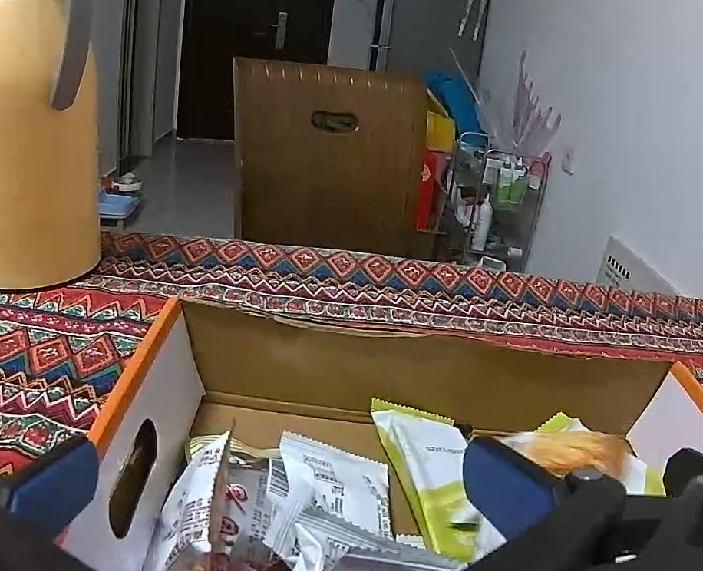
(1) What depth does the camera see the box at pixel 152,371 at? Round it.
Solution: approx. 26 cm
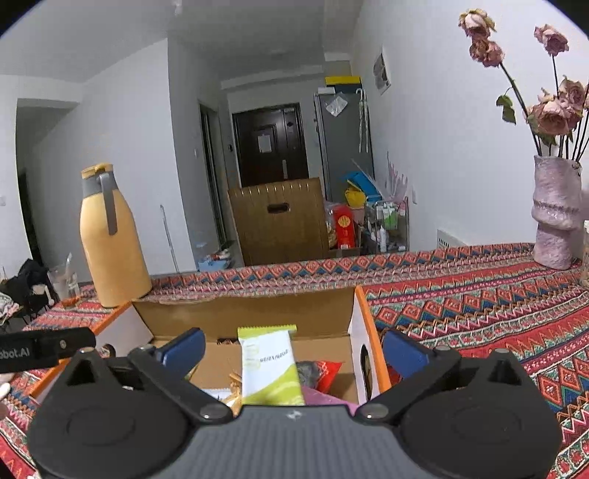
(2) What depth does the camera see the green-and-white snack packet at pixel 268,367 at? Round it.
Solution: approx. 20 cm
